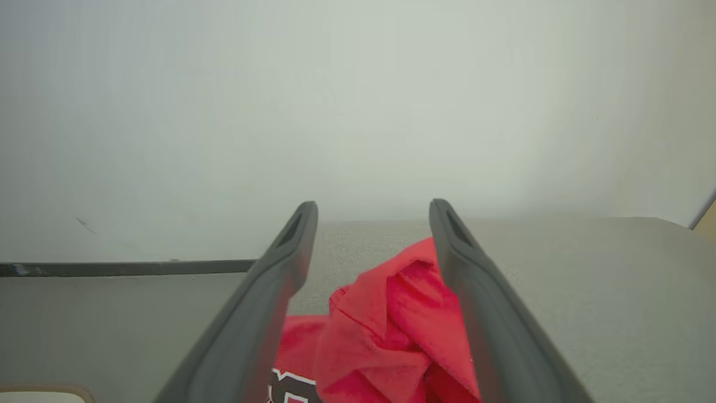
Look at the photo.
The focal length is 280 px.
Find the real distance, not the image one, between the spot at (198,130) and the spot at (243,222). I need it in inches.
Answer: 10.2 in
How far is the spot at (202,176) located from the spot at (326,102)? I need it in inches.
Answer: 14.3 in
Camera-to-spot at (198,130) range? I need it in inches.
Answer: 26.3 in
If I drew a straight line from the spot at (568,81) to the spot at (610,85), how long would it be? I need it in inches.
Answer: 5.5 in
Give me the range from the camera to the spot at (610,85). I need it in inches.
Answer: 29.1 in
